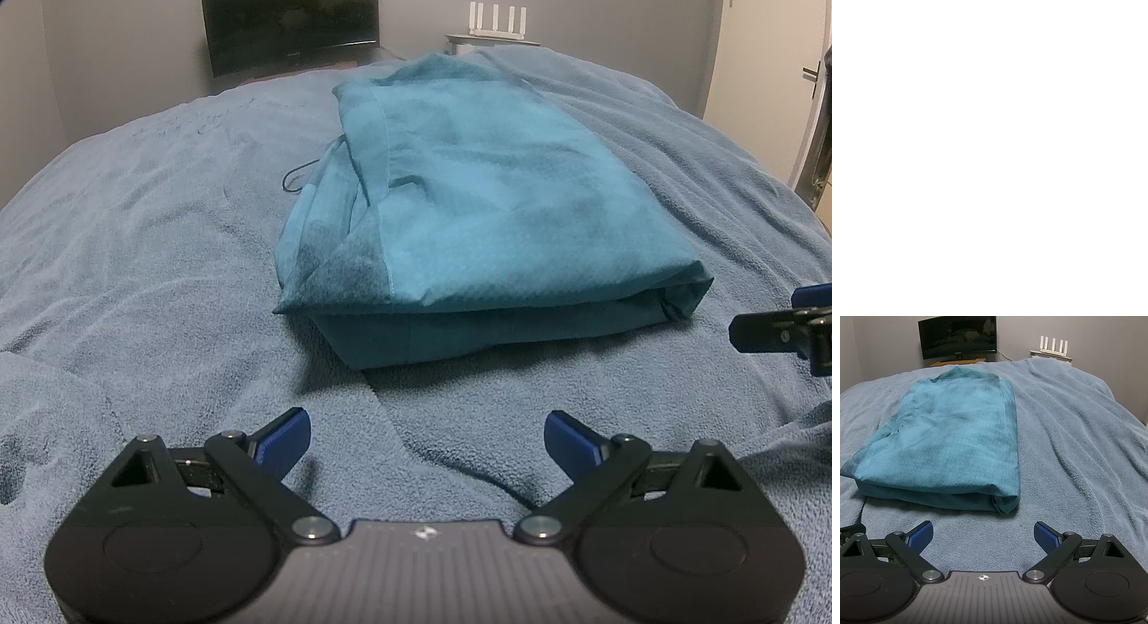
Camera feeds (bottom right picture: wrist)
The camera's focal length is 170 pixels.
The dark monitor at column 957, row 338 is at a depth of 1.396 m.
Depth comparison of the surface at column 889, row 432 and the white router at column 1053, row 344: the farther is the white router at column 1053, row 344.
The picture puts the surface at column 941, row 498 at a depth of 0.260 m.
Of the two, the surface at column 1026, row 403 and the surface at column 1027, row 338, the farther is the surface at column 1027, row 338.
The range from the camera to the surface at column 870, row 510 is 0.263 m.
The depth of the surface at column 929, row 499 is 0.260 m.
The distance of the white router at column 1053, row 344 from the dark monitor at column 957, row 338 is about 0.973 m.
